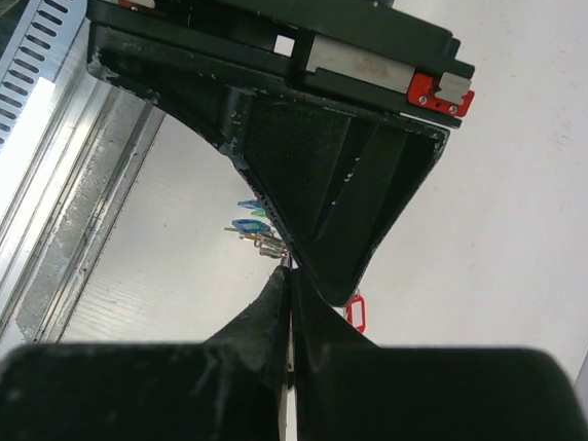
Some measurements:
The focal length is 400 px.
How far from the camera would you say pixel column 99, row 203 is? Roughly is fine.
Depth: 36 centimetres.
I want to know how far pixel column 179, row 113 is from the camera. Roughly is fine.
It's about 11 centimetres away.
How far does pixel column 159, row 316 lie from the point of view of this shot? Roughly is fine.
38 centimetres or so.
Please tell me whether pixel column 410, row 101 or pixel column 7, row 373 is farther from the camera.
My answer is pixel column 410, row 101.
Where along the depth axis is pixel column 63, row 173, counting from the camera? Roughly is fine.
Approximately 35 centimetres.
